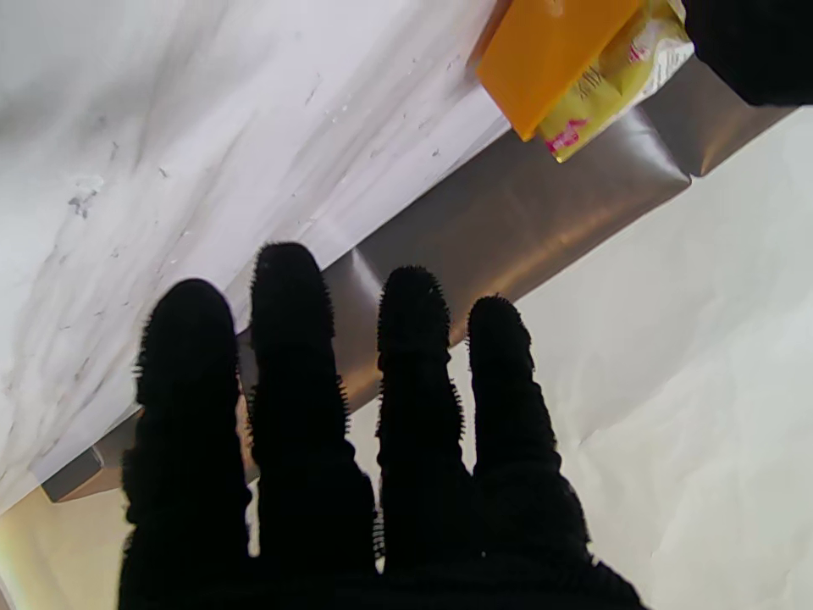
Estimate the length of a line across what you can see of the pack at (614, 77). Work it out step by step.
Physical size ≈ 3.7 cm
Edge pixels: (594, 60), (641, 99)
Size in the image = √((641 − 594)² + (99 − 60)²) = 61 px
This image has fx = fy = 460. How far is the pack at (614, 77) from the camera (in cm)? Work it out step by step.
Distance from the camera = focal length × physical size ÷ size in the image = 460 × 3.7 ÷ 61 = 27.9 cm
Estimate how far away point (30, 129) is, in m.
0.15
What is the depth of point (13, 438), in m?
0.40
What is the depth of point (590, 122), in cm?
29.3
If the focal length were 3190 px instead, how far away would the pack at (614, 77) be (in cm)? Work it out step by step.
Distance from the camera = focal length × physical size ÷ size in the image = 3190 × 3.7 ÷ 61 = 193.5 cm
